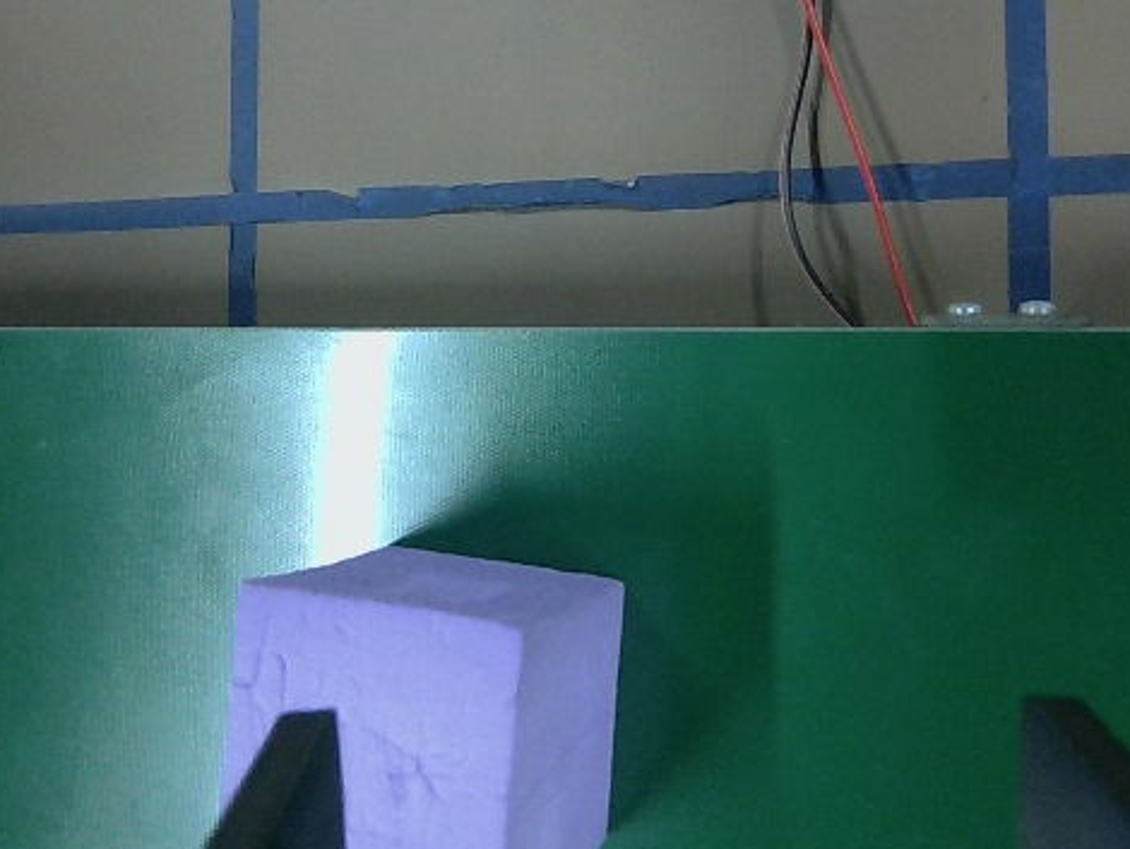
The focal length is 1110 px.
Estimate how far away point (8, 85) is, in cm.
38.6
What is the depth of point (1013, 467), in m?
0.226
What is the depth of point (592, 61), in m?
0.324
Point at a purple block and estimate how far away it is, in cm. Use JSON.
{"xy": [465, 669], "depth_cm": 20.1}
